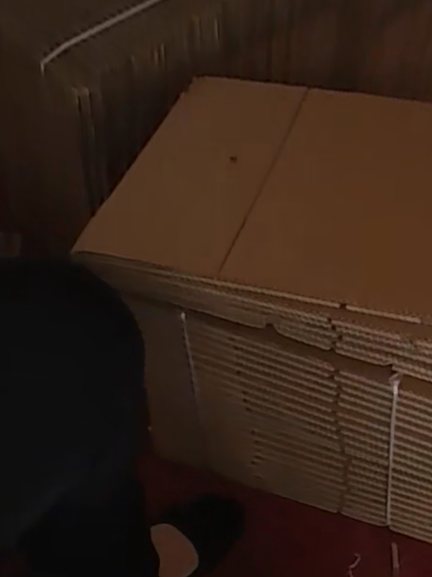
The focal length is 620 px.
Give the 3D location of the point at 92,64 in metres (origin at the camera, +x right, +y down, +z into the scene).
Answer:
(-0.129, -0.236, 0.795)

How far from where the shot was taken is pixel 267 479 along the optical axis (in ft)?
2.306

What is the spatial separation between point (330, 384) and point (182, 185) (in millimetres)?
242

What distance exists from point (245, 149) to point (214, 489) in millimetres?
381

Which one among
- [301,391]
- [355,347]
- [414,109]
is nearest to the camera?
[355,347]

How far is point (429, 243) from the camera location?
2.153 ft

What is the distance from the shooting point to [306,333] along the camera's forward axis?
56.8 cm

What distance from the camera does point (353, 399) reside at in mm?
582

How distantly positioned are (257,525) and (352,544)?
0.378 feet

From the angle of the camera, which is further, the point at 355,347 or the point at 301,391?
the point at 301,391

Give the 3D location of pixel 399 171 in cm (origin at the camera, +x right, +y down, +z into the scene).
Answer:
(19.0, -11.6, 66.1)

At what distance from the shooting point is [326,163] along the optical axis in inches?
26.34

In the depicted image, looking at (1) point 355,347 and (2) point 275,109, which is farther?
(2) point 275,109

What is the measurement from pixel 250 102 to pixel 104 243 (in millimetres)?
254

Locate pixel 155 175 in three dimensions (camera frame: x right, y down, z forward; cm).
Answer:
(-5.4, -10.1, 65.5)

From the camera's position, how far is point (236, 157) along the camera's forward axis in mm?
674

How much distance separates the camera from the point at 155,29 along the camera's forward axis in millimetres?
825

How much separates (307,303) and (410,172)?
222 millimetres

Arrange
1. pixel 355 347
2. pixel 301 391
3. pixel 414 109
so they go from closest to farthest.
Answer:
1. pixel 355 347
2. pixel 301 391
3. pixel 414 109

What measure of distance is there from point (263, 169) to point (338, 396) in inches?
9.68

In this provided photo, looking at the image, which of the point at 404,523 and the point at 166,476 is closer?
the point at 404,523

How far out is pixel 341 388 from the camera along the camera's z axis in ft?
1.912

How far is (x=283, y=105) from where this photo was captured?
716mm
